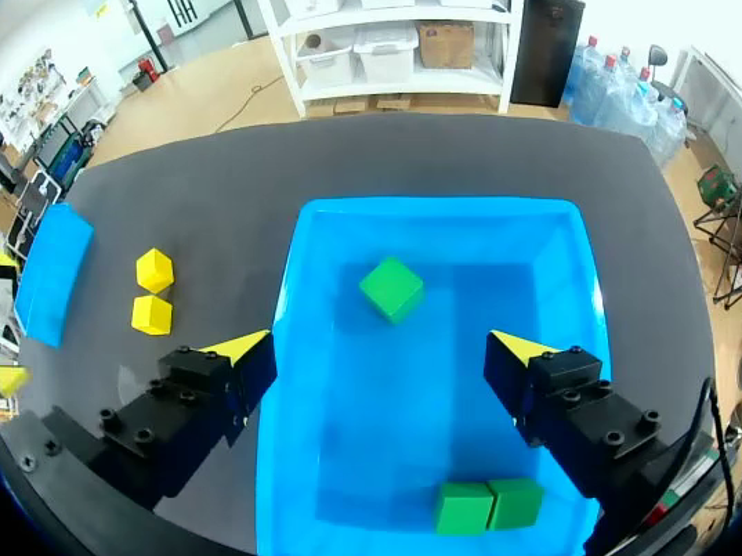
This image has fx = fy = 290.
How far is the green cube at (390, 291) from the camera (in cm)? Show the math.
Actual size ≈ 3.4 cm
Edge pixels: (374, 308), (412, 270)
Size in the image = √((412 − 374)² + (308 − 270)²) = 54 px
Distance from the camera = focal length × actual size ÷ size in the image = 290 × 3.4 ÷ 54 = 18.3 cm
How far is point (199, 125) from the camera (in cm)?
163.8
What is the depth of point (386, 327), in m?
0.194
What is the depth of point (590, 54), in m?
1.010
